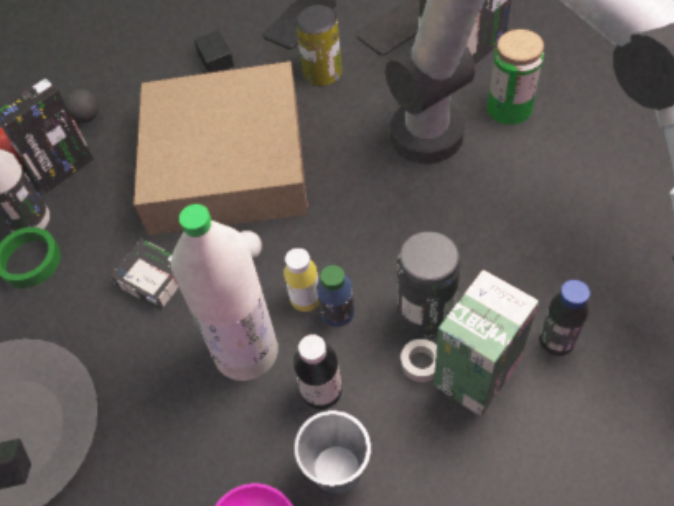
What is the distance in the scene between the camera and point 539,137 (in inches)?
46.43

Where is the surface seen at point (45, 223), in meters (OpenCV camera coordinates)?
(-0.458, -0.047, 1.151)

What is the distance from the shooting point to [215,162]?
1.096 metres

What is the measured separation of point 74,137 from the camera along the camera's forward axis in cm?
116.4

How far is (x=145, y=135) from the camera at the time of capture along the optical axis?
3.723ft

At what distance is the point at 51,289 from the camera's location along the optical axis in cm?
108.9

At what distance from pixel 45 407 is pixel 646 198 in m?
0.881

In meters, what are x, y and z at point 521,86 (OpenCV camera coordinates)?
(0.267, -0.243, 1.121)

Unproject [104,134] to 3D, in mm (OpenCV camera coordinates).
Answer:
(-395, -202, 1251)

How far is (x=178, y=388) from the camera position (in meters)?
0.991

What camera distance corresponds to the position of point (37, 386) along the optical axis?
100.0 cm

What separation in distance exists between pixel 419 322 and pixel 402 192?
24.9cm

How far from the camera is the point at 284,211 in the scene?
3.664 ft

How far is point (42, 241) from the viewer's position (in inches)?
44.78
